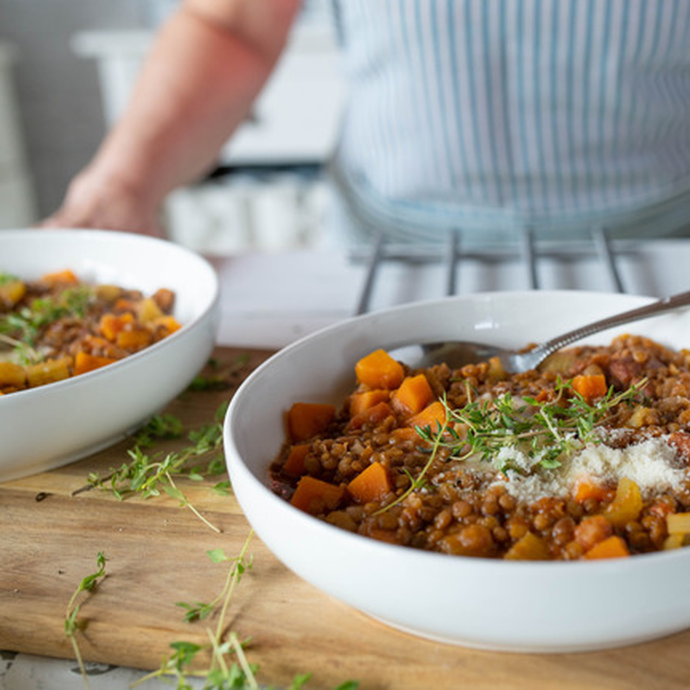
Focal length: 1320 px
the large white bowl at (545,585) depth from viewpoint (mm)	371
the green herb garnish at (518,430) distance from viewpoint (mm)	460
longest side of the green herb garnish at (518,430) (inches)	3.5
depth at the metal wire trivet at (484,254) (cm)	76.4
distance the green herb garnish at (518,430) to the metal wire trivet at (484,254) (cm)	31.4
